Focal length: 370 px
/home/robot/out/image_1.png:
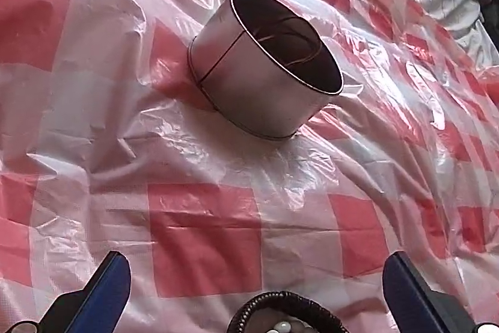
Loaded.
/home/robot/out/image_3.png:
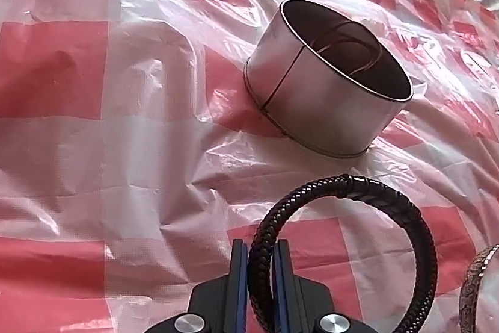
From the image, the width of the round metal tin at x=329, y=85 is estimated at 0.090 meters.
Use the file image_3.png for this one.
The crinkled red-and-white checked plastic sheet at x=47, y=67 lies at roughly 0.147 meters from the camera.
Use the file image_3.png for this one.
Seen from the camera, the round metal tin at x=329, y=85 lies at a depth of 0.186 meters.
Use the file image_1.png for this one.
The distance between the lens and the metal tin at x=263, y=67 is 0.205 meters.
